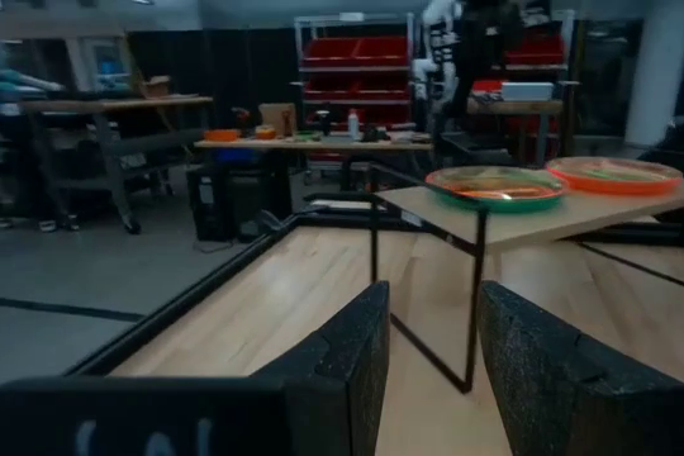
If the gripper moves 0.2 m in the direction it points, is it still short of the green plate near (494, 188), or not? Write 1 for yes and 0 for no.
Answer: 1
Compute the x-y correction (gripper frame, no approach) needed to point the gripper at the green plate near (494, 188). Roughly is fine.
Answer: Right: 10 cm, then down: 6 cm
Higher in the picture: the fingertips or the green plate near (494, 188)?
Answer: The green plate near (494, 188)
